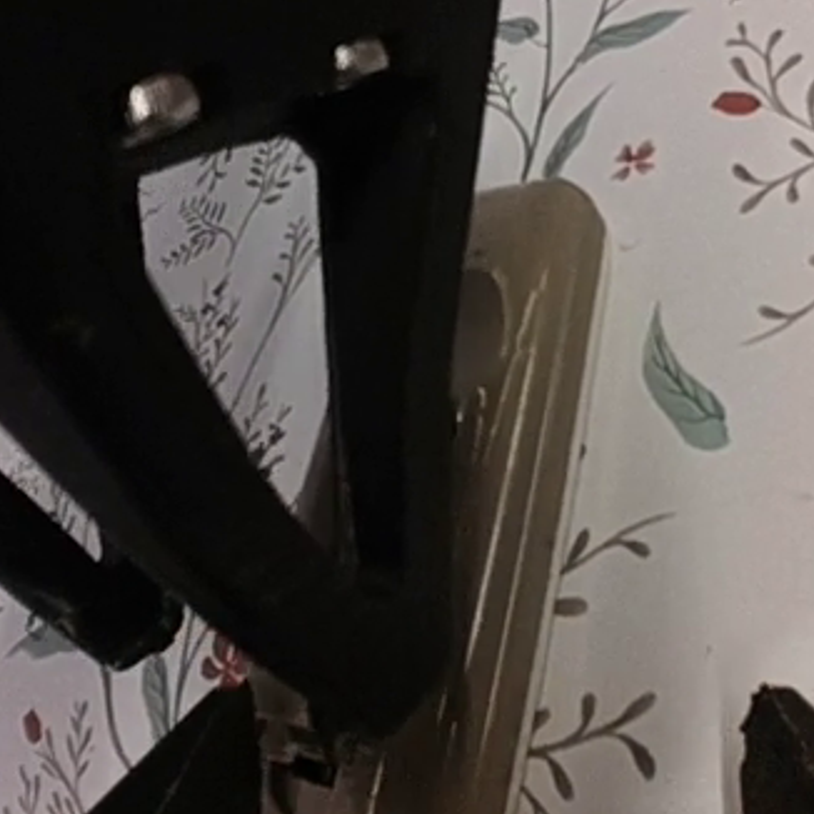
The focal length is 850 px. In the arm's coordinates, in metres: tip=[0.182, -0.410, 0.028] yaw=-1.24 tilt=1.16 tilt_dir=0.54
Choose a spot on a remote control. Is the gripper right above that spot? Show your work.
Remote control: pixel (513, 463)
Spot straight below the gripper: (502, 731)
Offset right in the picture ≈ -0.003 m
Offset up in the picture ≈ 0.042 m
Picture right, in the arm's axes = (cos(yaw), sin(yaw)) = (cos(-1.24), sin(-1.24)) = (0.325, -0.946)
Picture up, in the arm's axes = (-sin(yaw), cos(yaw)) = (0.946, 0.325)
Move = offset right × picture right + offset up × picture up = -0.003 × (0.325, -0.946) + 0.042 × (0.946, 0.325) = (0.039, 0.016) m
New position = tip + move = (0.182, -0.410) + (0.039, 0.016) = (0.221, -0.394) m
Length of the move = √(0.039² + 0.016²) = 0.042 m
Lined up (within 0.02 m)? 0.042 ≥ 0.02, so no
